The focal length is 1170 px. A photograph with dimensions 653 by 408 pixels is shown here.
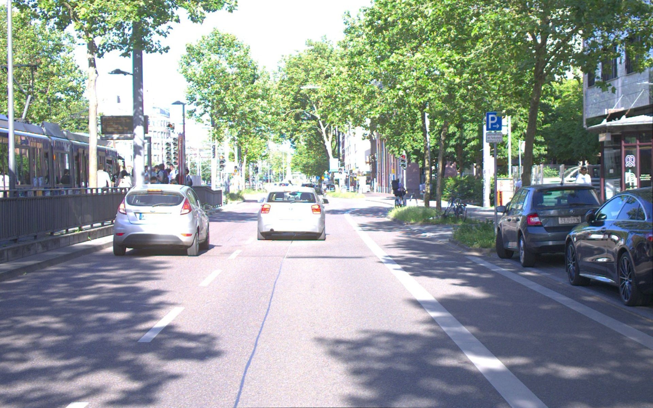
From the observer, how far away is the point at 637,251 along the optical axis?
14.5 m

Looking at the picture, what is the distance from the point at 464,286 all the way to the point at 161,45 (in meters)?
21.1

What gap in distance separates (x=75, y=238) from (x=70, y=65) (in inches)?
1967

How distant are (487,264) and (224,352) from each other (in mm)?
12238

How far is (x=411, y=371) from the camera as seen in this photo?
968 centimetres

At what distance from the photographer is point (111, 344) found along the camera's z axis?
1085cm

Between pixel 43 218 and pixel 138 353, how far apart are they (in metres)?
12.0

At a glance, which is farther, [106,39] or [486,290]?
[106,39]

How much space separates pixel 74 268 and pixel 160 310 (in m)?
6.48

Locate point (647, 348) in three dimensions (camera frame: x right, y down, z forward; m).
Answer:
(3.08, 1.41, 11.11)

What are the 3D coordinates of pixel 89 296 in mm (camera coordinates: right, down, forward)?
(-3058, 1252, 15208)

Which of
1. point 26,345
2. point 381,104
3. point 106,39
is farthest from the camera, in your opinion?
point 381,104

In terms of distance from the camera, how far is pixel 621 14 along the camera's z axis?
22.8 metres

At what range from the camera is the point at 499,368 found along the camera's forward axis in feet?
32.1

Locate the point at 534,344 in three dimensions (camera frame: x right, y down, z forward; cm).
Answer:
(203, 139, 1123)

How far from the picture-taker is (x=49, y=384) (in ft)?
28.9

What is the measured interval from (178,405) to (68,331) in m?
4.02

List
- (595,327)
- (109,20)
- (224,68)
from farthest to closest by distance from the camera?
1. (224,68)
2. (109,20)
3. (595,327)

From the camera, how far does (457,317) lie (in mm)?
13391

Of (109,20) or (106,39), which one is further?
(106,39)

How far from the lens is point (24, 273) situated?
1791cm

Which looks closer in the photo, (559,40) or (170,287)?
(170,287)

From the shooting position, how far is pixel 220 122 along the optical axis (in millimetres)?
77615
